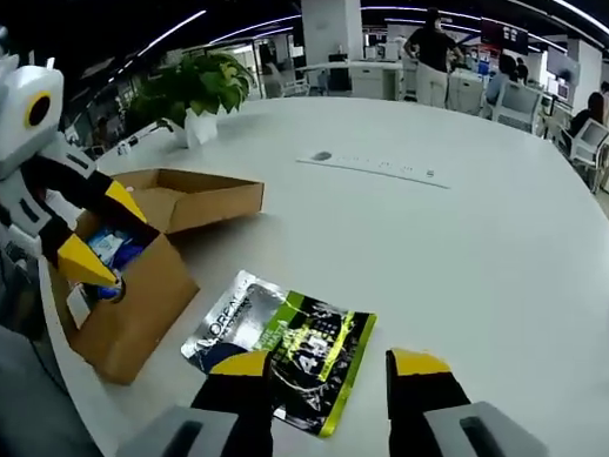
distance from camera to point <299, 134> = 60.5 centimeters.
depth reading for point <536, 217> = 27.3 centimeters.
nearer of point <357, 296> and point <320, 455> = Point <320, 455>.
